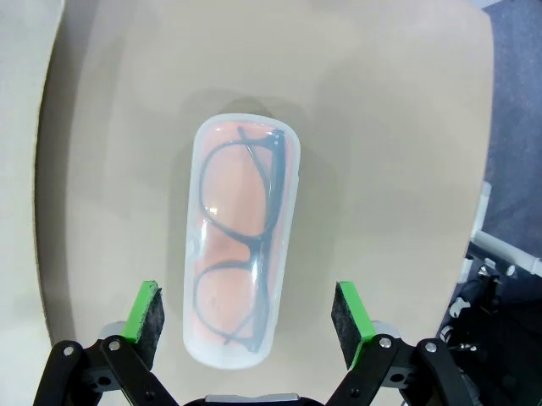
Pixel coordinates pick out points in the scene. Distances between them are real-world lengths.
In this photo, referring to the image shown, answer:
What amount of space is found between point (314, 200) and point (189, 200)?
0.082 meters

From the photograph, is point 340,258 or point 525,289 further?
point 525,289

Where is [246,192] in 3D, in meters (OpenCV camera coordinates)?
(-0.016, -0.011, 0.195)

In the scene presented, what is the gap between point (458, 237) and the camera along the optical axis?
221mm

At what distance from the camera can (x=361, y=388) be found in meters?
0.072

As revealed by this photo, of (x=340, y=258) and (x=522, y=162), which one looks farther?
(x=522, y=162)

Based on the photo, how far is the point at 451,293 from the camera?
232 millimetres

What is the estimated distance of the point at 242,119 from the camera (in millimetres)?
185

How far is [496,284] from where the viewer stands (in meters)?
1.132

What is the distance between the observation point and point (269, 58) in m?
0.178

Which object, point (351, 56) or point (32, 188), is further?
point (351, 56)

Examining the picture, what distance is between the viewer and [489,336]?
3.300ft

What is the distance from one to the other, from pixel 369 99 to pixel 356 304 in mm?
139

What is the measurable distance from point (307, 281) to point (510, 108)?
4.758 ft

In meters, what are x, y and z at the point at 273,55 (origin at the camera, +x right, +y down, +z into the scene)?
(0.002, -0.097, 0.178)

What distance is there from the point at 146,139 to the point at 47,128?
0.079 metres

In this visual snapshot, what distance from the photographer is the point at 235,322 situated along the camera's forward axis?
21.6 centimetres
